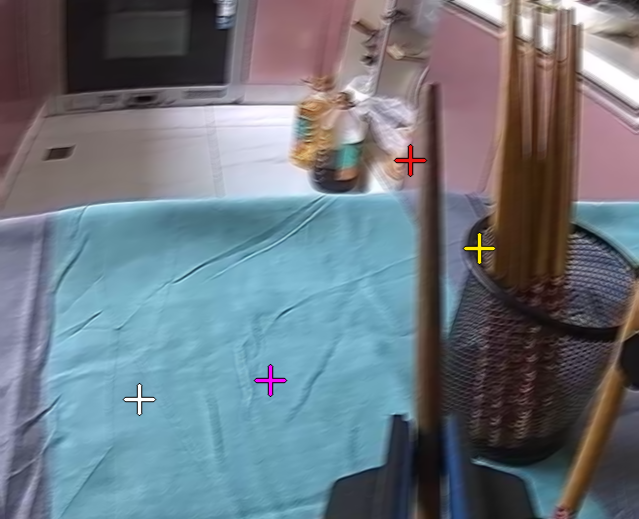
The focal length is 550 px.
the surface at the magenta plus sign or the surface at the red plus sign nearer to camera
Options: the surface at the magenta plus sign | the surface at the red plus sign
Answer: the surface at the magenta plus sign
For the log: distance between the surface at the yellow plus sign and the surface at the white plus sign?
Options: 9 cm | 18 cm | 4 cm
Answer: 18 cm
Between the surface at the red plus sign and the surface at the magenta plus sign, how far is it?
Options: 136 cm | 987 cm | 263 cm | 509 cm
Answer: 136 cm
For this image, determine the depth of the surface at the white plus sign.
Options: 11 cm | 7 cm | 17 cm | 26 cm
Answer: 26 cm
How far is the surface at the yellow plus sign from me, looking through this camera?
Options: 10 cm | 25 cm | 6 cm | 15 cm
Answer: 25 cm
